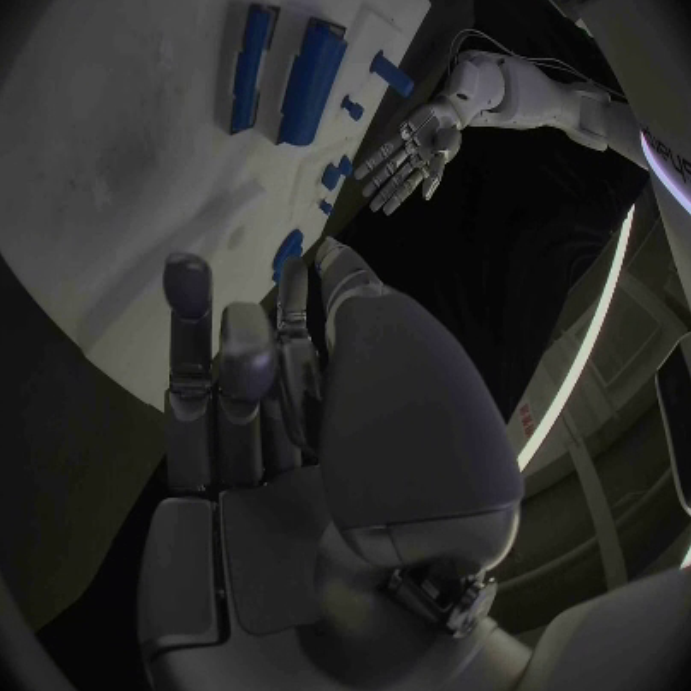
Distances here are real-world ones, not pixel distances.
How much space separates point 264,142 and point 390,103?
0.326m

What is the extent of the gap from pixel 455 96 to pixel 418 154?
10.8cm

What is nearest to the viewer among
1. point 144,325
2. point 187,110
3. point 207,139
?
point 187,110

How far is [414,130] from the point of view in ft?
0.950

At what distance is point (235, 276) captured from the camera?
0.238 m

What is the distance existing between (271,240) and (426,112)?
0.289m

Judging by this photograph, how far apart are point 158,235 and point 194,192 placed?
0.033m

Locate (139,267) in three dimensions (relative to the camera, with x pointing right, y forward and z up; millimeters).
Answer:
(-129, 106, 37)

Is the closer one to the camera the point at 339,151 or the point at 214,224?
the point at 214,224

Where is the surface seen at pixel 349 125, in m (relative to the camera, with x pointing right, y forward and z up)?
(0.008, 0.251, 0.233)

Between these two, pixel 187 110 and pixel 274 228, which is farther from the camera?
pixel 274 228

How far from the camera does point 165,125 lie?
0.069 meters

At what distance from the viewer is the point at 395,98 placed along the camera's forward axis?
32.9 cm

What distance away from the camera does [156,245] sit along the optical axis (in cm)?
11.0

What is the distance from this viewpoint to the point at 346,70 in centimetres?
15.3

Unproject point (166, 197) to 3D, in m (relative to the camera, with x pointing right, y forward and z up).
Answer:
(-0.105, 0.099, 0.068)

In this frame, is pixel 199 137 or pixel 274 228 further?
pixel 274 228

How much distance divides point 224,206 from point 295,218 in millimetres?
152

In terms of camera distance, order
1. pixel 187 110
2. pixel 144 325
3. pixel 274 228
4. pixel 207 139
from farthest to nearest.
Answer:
pixel 274 228 → pixel 144 325 → pixel 207 139 → pixel 187 110

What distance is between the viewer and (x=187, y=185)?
0.109 meters

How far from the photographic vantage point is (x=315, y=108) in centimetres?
11.6

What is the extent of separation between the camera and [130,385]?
149 millimetres
